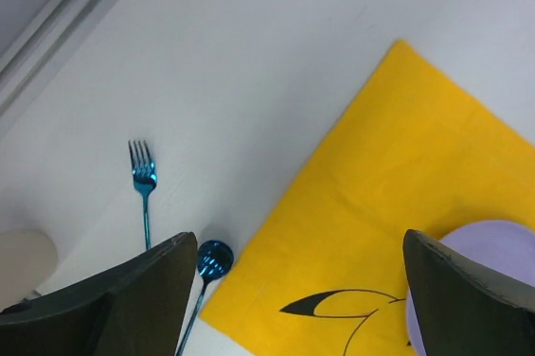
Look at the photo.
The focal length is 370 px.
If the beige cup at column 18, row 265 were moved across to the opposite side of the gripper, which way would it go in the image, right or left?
Right.

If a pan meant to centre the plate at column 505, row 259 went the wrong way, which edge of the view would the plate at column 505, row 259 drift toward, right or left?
Right.

